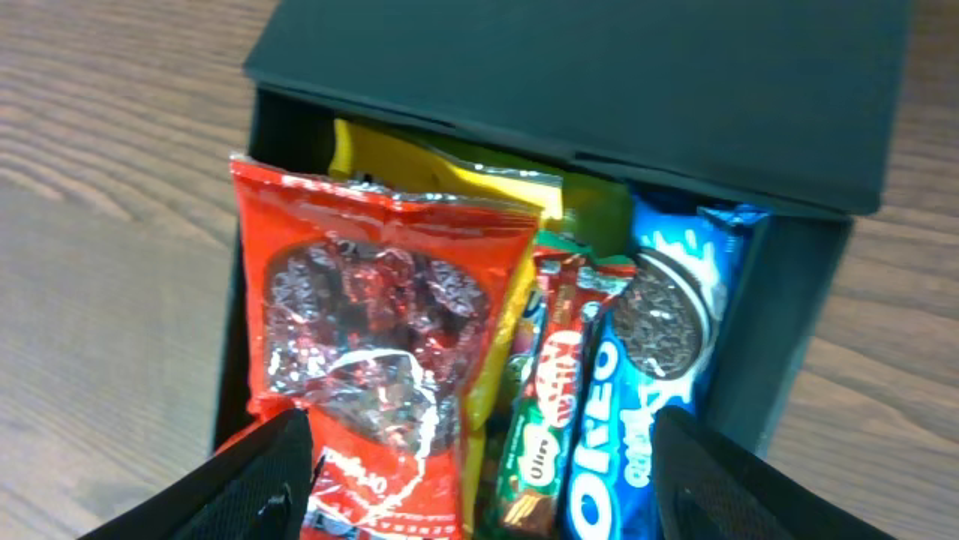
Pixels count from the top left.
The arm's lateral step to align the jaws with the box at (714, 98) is 66 millimeters to the right.
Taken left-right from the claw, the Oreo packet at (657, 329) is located 66 millimeters to the right.
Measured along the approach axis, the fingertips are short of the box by 71 millimeters.
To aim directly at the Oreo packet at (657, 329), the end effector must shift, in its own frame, down.
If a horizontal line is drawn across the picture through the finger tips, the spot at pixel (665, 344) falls above it.
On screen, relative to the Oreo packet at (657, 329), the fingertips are lower.
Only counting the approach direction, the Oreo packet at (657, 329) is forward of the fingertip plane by 81 millimeters.
